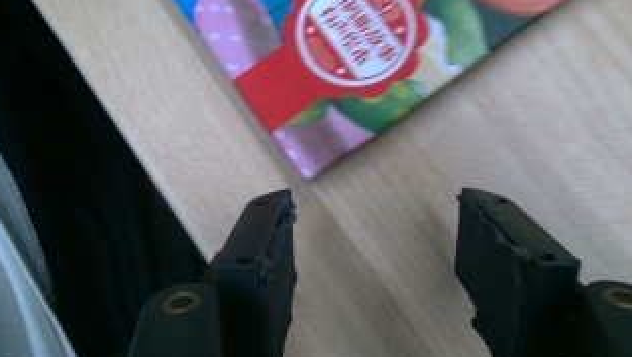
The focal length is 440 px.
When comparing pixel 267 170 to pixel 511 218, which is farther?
pixel 267 170

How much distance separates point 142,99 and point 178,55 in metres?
0.016

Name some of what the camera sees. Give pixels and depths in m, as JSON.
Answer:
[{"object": "red seal", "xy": [352, 31], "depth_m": 0.108}]

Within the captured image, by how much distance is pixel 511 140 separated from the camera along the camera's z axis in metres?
0.116

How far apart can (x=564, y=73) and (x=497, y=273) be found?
0.239 feet

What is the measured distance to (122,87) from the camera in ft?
0.424

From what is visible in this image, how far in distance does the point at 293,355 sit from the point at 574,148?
0.303ft

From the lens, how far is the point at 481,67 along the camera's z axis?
0.391 ft

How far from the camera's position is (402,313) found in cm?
11.2

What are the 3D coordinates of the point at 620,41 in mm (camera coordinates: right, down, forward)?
(84, -38, 117)

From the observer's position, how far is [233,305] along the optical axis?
67mm

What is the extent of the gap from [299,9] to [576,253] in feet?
0.310

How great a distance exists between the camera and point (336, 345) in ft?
0.367

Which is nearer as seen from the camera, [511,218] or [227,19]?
[511,218]

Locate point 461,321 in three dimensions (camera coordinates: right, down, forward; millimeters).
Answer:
(37, 37, 110)

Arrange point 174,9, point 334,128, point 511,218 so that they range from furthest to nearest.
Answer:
1. point 174,9
2. point 334,128
3. point 511,218

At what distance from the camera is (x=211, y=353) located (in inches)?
2.13

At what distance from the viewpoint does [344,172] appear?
0.119m
